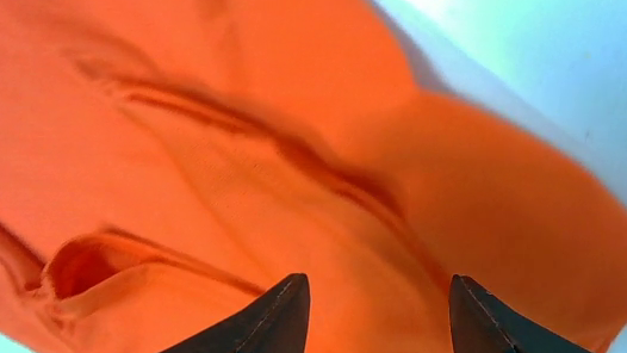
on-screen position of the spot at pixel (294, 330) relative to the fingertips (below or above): below
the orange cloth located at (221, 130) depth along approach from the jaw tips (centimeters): 5.2
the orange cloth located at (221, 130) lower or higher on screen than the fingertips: higher
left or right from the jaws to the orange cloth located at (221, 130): left
